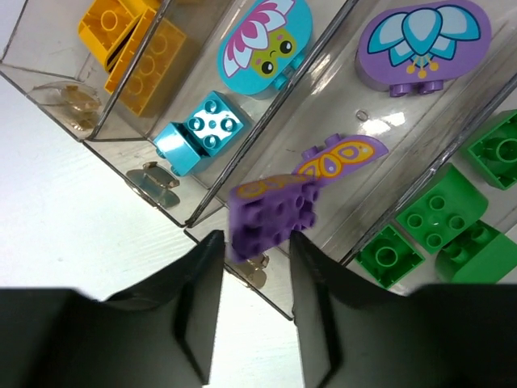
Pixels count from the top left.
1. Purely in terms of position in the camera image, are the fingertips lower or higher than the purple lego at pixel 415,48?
lower
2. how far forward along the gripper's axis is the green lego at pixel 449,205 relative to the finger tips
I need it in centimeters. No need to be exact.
roughly 3 cm
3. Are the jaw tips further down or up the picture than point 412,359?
up
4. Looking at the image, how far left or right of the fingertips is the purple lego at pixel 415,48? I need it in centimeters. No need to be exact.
8 cm right
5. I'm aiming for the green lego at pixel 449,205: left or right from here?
right
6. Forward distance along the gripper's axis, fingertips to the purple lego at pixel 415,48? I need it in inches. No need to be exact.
roughly 3 in
